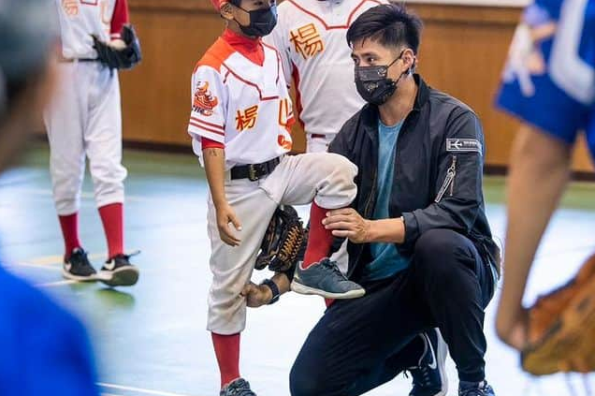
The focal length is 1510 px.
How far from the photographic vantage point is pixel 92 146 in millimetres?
8818

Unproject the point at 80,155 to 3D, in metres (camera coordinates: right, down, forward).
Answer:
(-1.26, -0.25, 8.76)

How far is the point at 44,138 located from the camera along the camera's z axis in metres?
16.3

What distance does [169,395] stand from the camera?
5793mm

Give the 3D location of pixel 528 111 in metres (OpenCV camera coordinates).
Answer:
(0.33, -0.13, 2.20)

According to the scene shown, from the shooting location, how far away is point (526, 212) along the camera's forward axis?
2.23 meters

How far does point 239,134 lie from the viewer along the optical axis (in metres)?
5.64

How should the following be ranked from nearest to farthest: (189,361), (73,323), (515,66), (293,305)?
(73,323)
(515,66)
(189,361)
(293,305)

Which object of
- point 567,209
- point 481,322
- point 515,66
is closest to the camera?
point 515,66

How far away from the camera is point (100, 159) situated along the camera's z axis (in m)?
8.71

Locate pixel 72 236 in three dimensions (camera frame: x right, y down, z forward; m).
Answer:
(-1.27, 0.22, 8.49)

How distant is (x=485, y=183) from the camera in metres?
14.2

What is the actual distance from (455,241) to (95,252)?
14.4 ft

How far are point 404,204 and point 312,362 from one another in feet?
2.20

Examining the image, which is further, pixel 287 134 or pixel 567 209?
pixel 567 209

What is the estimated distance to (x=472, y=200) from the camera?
5413 mm

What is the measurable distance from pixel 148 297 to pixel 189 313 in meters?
0.48

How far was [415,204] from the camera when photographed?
5.51m

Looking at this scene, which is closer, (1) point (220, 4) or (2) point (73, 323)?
(2) point (73, 323)

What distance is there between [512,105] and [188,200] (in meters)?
9.88

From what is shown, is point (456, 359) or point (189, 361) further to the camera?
point (189, 361)

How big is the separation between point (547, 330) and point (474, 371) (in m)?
3.16

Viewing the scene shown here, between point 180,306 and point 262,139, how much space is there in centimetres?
219
